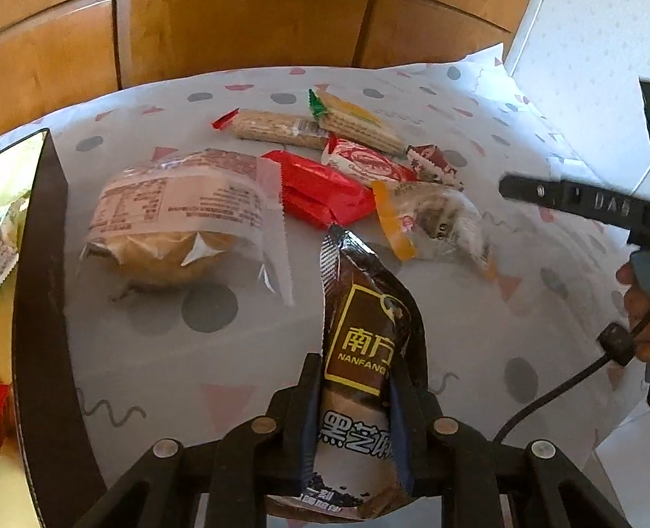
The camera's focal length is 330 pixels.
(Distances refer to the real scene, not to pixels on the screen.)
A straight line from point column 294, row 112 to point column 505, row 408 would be 32.5 cm long.
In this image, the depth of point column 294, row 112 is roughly 32.0 cm.
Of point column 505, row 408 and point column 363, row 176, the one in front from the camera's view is point column 505, row 408.
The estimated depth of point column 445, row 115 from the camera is 40.2 cm.
